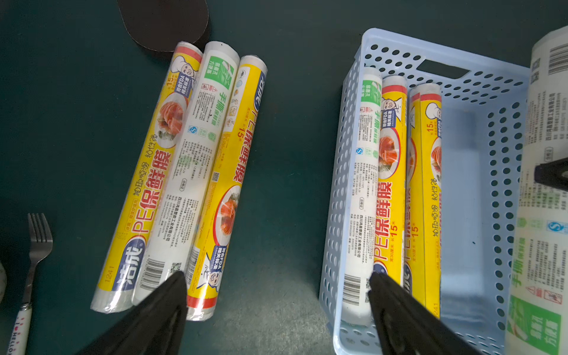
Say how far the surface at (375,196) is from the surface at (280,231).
About 12.6 centimetres apart.
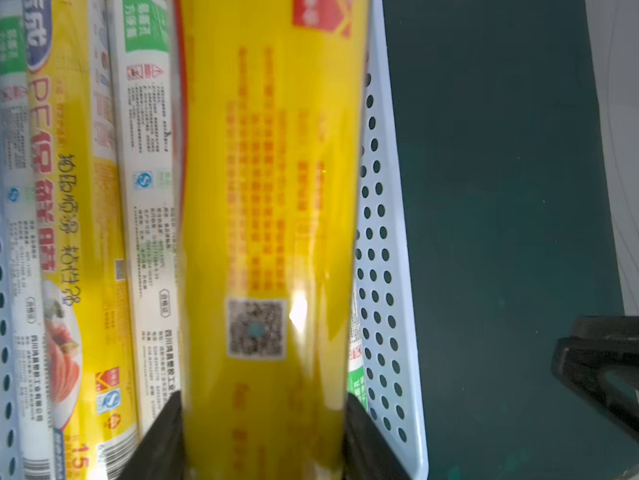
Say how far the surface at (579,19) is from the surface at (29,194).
About 60.3 centimetres apart.
